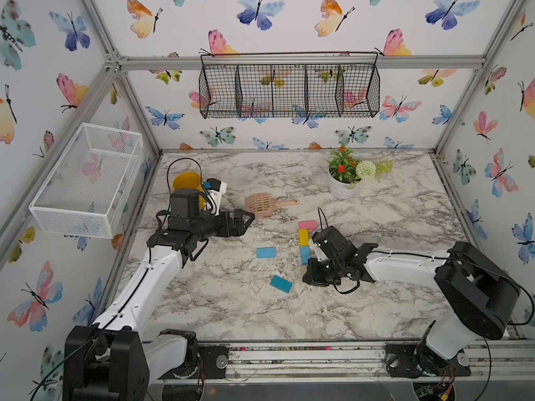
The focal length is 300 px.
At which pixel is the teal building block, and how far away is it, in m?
(286, 286), 0.880 m
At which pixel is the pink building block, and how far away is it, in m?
(303, 225), 1.023 m
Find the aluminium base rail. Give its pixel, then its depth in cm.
(260, 361), 76.7 cm
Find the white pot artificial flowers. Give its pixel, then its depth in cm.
(346, 172), 97.0 cm
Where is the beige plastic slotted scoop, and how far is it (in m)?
(260, 204), 1.047 m
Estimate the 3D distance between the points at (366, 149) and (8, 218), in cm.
112.9
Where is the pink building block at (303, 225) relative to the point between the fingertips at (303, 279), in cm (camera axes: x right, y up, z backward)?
1.0, 13.7, -14.7
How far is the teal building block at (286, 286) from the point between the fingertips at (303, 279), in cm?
5.5
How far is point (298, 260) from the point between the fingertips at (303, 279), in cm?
7.1
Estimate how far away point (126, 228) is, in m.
1.055
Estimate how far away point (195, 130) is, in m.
1.202
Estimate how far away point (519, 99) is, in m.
0.841
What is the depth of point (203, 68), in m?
0.945
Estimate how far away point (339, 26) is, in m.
0.894
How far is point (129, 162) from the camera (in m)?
0.714
